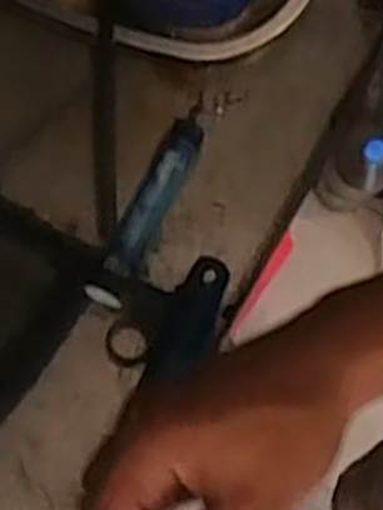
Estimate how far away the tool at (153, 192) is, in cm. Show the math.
Edges: (197, 106), (117, 276)
Physical size across the view ≈ 11.1 cm
Size in pixels = √((197 − 117)² + (276 − 106)²) = 188 px
Focal length ≈ 910 px
Depth = focal length × physical size ÷ size in pixels = 910 × 11.1 ÷ 188 = 53.7 cm
